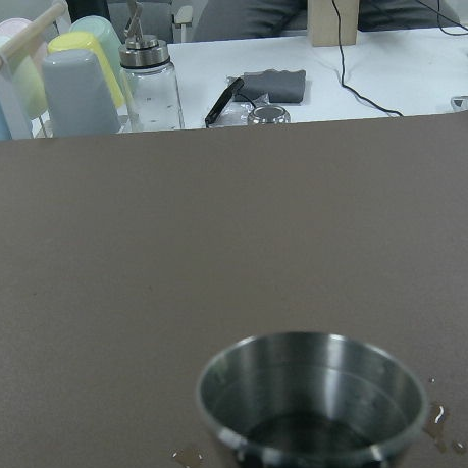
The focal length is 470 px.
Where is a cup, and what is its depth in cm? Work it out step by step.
Position in the image: (310, 409)
Endpoints: (202, 410), (428, 410)
Apparent size = 428 − 202 = 226 px
Actual size ≈ 10.4 cm
Distance = focal length × actual size / apparent size = 470 × 10.4 / 226 = 21.6 cm
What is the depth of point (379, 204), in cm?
35.2
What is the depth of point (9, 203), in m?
0.37
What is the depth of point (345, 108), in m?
0.75
